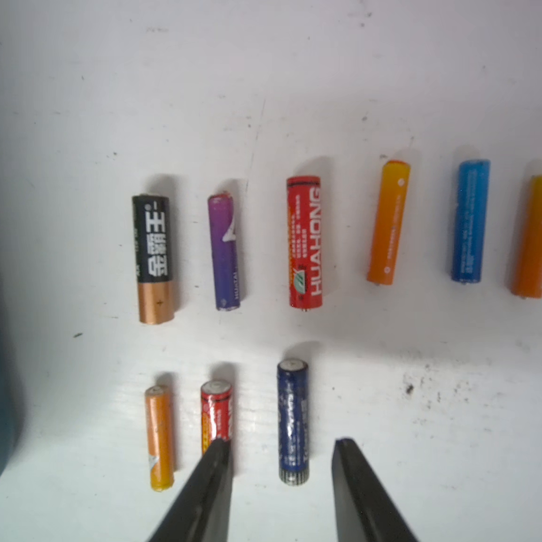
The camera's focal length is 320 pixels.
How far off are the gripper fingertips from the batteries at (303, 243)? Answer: 67 millimetres, roughly.
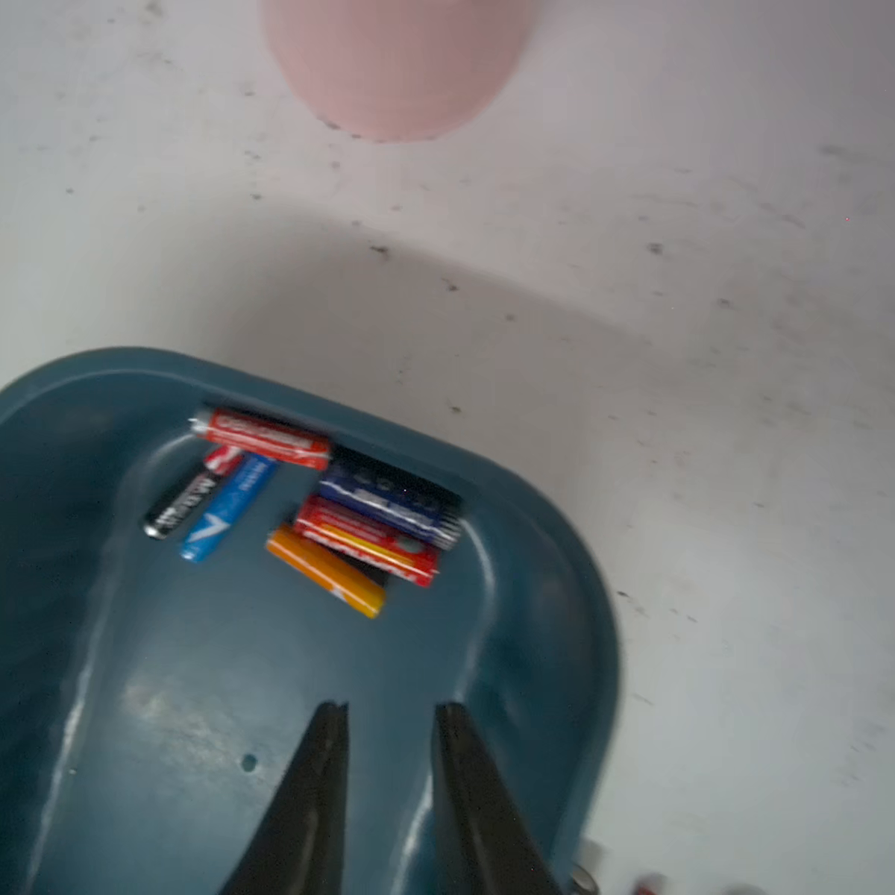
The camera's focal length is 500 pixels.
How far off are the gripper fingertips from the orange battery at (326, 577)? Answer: 75 millimetres, roughly.
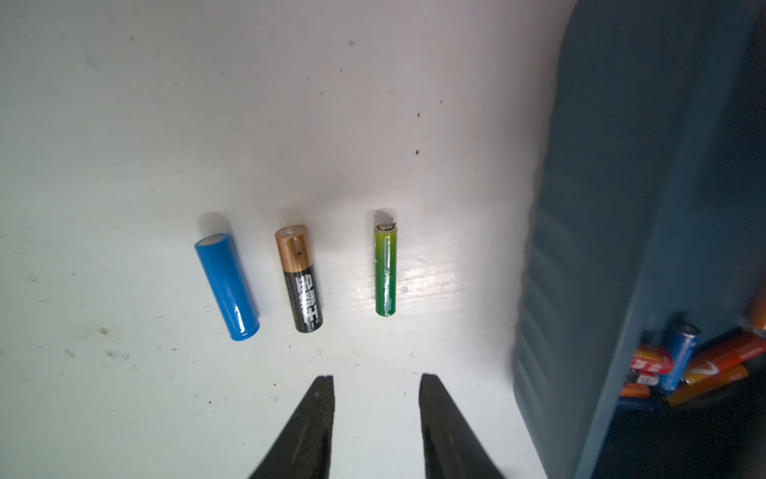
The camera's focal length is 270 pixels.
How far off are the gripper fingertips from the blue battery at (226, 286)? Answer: 78 millimetres, roughly.
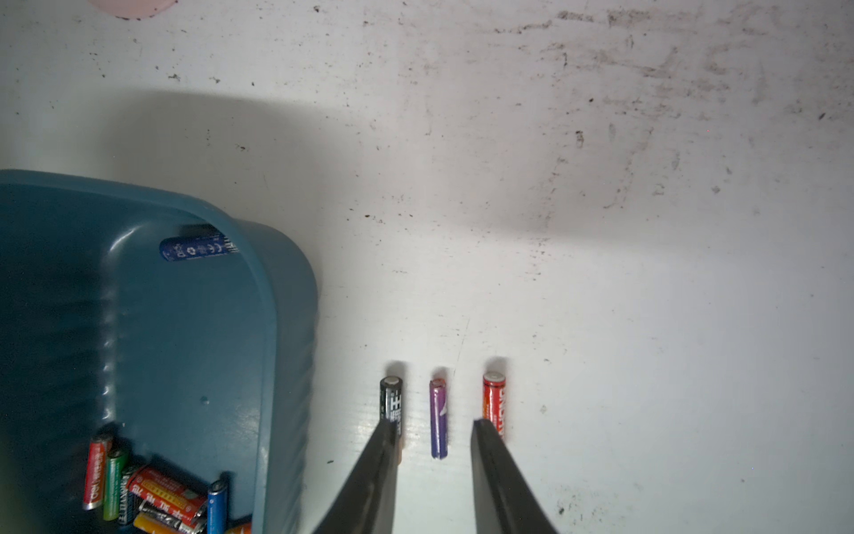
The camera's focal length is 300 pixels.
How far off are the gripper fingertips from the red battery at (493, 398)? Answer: 88 millimetres, roughly.
